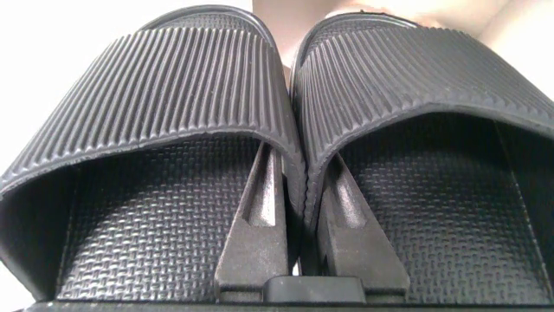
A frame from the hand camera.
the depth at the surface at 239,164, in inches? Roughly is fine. 5 in
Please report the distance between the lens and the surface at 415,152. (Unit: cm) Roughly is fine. 15 cm
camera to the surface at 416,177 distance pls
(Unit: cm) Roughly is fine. 15 cm
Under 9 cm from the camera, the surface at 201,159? Nope
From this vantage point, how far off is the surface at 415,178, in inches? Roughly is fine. 6 in
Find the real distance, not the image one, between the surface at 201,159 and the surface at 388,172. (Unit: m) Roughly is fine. 0.09 m
